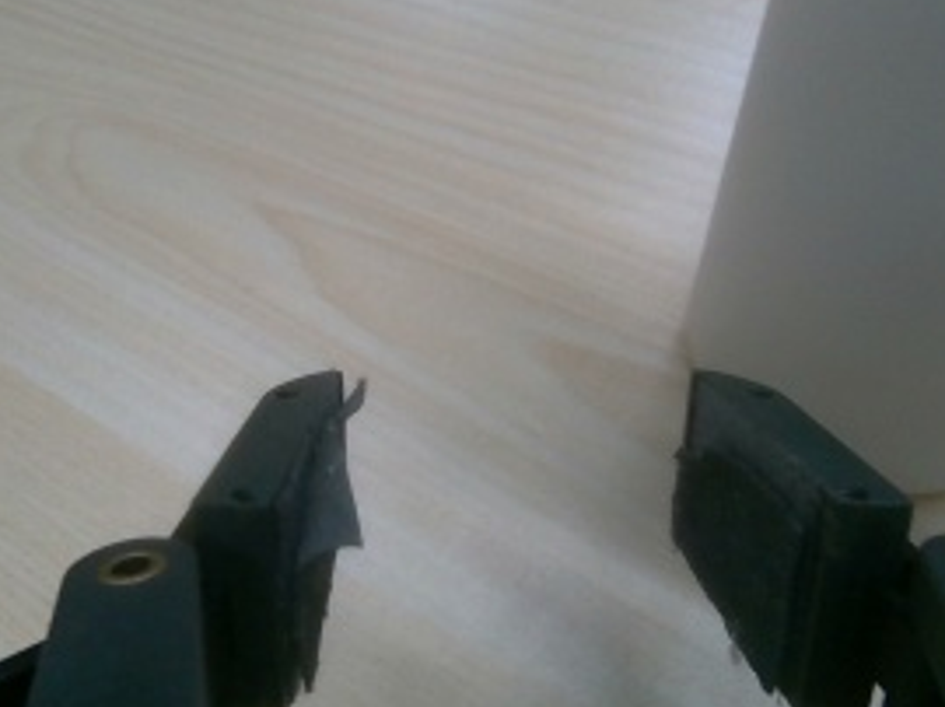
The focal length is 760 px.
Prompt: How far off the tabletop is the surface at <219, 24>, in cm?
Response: 0.0

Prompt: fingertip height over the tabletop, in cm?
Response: 4.1

